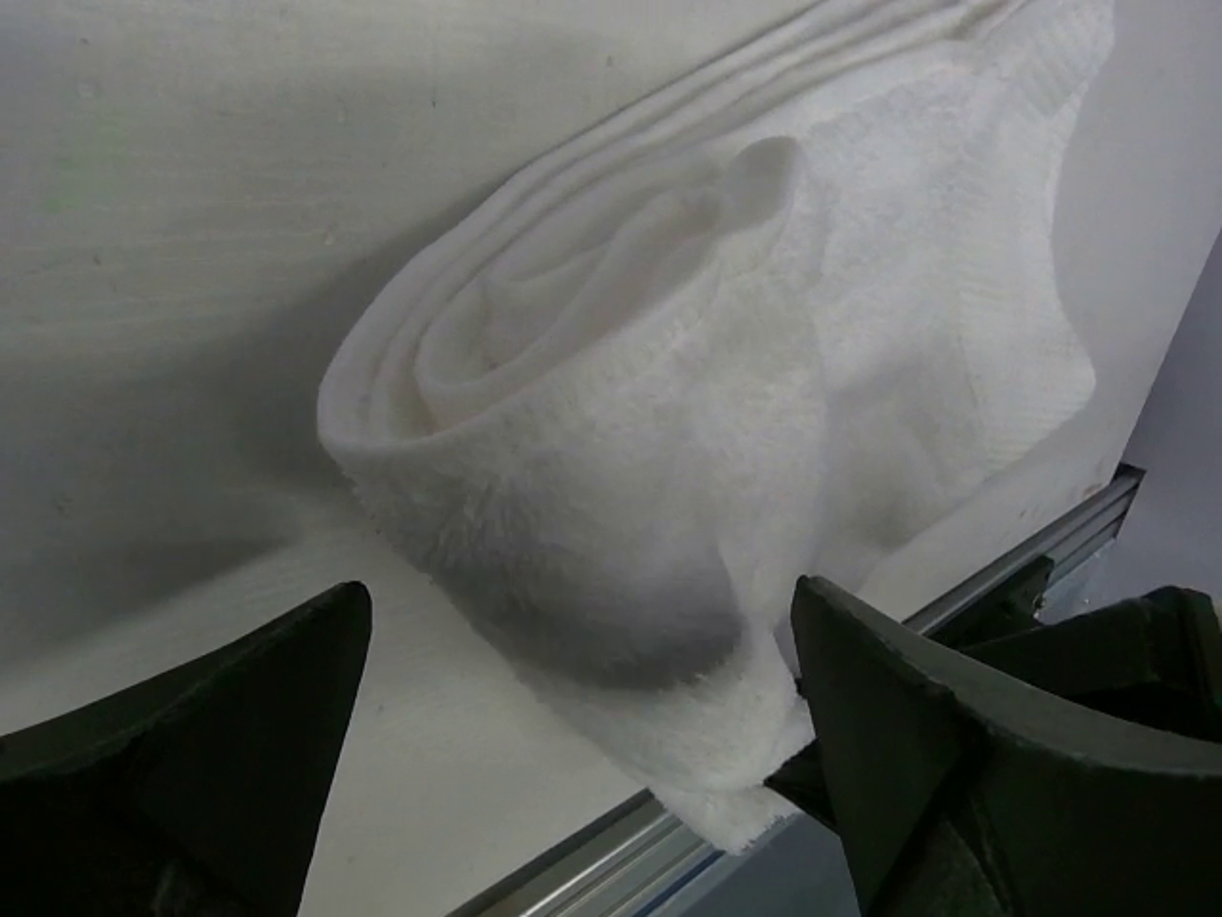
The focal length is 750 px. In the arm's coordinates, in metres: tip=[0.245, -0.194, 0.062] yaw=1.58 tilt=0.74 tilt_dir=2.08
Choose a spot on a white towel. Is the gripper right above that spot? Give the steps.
White towel: pixel (854, 167)
Where the gripper would land: (582, 587)
Gap right in the picture ≈ 0.147 m
Gap up in the picture ≈ 0.063 m
Picture right, in the arm's axes = (cos(yaw), sin(yaw)) = (cos(1.58), sin(1.58)) = (-0.009, 1.000)
Picture up, in the arm's axes = (-sin(yaw), cos(yaw)) = (-1.000, -0.009)
Move = gap right × picture right + gap up × picture up = 0.147 × (-0.009, 1.000) + 0.063 × (-1.000, -0.009) = (-0.064, 0.146) m
Target = tip + move = (0.245, -0.194) + (-0.064, 0.146) = (0.181, -0.048) m
Length of the move = √((-0.064)² + 0.146²) = 0.159 m
Lined up (within 0.02 m)? 0.159 ≥ 0.02, so no
